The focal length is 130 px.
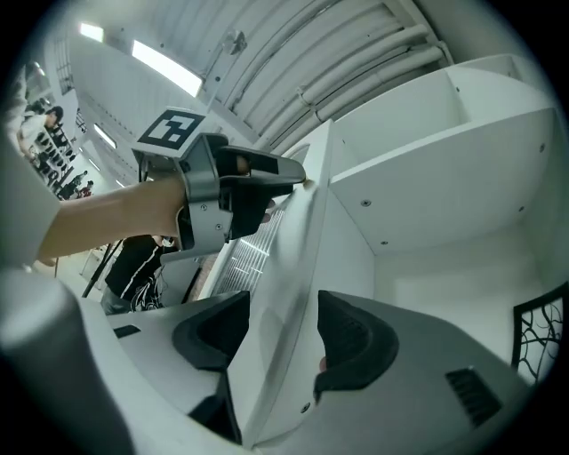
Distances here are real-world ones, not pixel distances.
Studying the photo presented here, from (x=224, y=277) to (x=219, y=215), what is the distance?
181 mm

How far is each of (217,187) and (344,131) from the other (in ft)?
1.398

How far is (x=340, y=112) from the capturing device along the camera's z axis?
72.2 centimetres

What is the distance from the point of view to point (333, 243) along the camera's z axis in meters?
0.155

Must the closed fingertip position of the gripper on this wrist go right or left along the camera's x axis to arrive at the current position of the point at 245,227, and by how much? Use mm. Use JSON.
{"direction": "left", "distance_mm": 41}

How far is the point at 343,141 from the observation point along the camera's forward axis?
0.352 metres

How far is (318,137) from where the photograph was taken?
0.299 m

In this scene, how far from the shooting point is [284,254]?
13.9cm

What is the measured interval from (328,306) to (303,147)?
412 mm

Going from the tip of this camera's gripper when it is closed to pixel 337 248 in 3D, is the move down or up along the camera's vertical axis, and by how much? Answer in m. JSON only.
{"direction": "up", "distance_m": 0.023}

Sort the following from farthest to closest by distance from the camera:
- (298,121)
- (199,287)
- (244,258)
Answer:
(199,287) > (298,121) > (244,258)

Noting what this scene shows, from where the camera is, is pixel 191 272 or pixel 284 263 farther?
pixel 191 272

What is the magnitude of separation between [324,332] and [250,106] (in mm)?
1727

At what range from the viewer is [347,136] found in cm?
35.8

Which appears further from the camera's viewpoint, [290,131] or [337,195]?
[290,131]

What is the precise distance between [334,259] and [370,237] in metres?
0.148

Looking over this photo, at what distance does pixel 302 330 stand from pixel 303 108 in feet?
3.740

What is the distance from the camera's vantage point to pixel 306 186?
0.624ft

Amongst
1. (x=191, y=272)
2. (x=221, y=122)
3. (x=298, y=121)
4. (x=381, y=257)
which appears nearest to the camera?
(x=381, y=257)

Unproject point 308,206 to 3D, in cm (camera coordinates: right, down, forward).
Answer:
(2.9, -2.1, 15.8)

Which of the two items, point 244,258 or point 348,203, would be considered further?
point 244,258

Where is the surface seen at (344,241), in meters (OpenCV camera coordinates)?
(0.085, 0.023, 0.177)

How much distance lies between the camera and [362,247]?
0.229 m

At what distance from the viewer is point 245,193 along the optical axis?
0.149 m

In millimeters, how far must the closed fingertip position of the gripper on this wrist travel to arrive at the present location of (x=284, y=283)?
11

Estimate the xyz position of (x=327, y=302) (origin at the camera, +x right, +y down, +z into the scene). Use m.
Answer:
(0.023, 0.041, 0.063)

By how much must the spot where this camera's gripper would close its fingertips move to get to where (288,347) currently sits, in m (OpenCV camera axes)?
(0.011, 0.044, -0.023)
